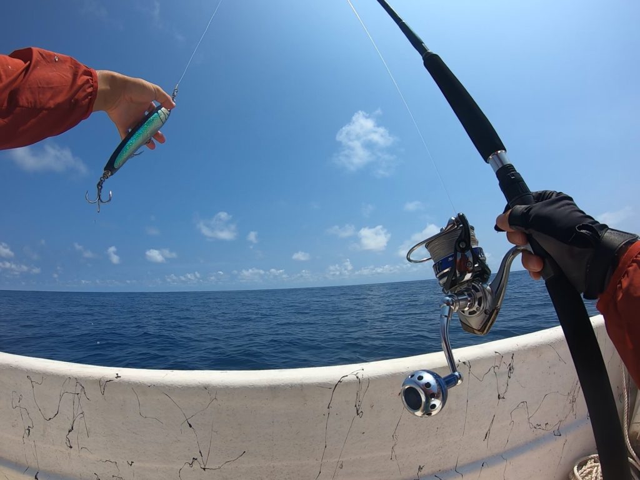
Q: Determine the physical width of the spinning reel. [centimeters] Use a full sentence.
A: Edge to edge, the spinning reel spans 11.5 centimeters.
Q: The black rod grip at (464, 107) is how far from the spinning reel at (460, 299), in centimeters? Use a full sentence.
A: As the crow flies, the spinning reel at (460, 299) to the black rod grip at (464, 107) is 24.4 centimeters.
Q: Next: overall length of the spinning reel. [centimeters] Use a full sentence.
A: The estimate for the length of the spinning reel is 20.7 centimeters.
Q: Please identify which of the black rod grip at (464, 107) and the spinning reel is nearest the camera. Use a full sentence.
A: Checking the black rod grip at (464, 107) against the spinning reel, the one with less depth is the spinning reel.
